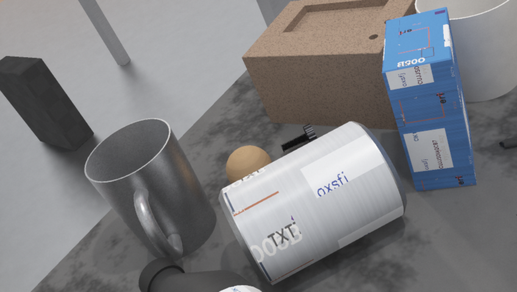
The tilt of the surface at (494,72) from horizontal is 83 degrees.
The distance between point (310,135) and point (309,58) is 3 inches.
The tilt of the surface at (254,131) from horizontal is 0 degrees.
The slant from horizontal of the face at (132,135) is 89 degrees.
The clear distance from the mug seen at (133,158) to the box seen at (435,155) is 6 inches.
